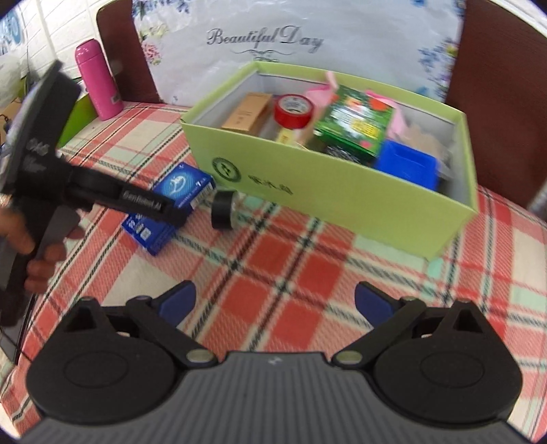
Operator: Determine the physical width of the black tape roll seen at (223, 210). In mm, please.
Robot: Probably around 22 millimetres.
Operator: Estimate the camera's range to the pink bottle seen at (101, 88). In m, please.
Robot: Depth: 0.394 metres.
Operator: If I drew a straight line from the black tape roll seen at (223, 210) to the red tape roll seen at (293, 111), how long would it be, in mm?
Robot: Just about 135 millimetres.
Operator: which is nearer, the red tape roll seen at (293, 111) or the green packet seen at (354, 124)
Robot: The closer one is the green packet.
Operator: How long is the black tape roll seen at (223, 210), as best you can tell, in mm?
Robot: 39 millimetres.
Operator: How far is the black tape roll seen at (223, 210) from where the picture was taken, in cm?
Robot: The black tape roll seen at (223, 210) sits about 23.6 centimetres away.
